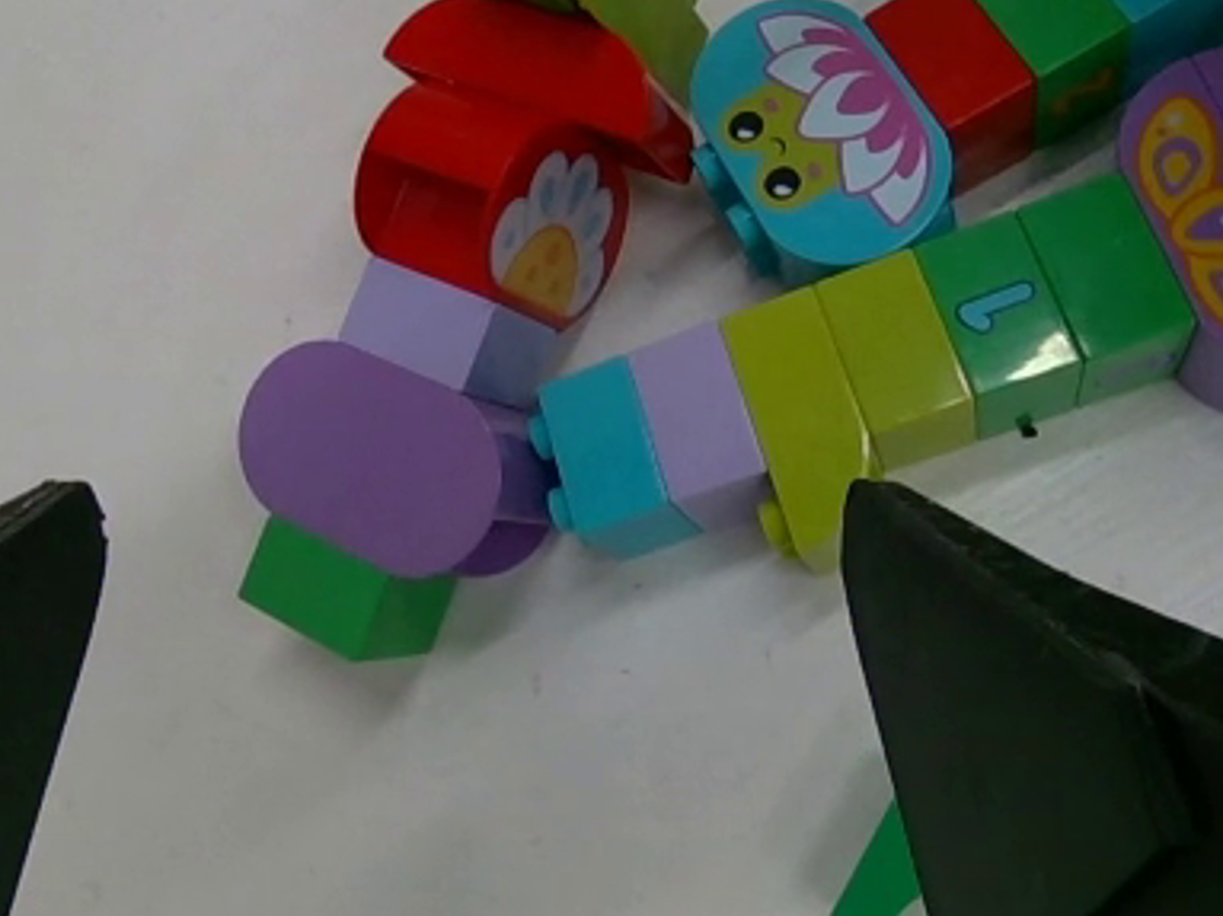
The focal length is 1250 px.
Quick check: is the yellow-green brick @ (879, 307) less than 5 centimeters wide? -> yes
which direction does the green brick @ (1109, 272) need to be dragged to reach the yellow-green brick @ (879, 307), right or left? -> left
